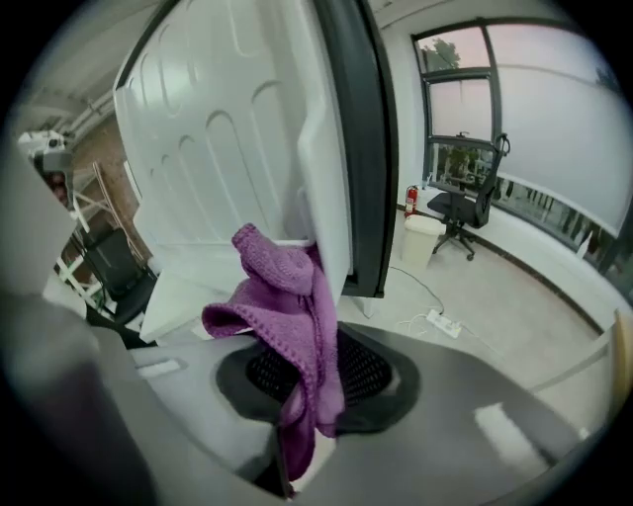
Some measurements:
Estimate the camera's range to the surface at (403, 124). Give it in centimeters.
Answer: The depth is 137.4 cm.
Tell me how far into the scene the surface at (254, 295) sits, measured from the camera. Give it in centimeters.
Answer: The camera is 9.4 cm from the surface at (254, 295).
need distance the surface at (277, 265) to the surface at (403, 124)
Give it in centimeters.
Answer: Somewhere around 228.4 cm.
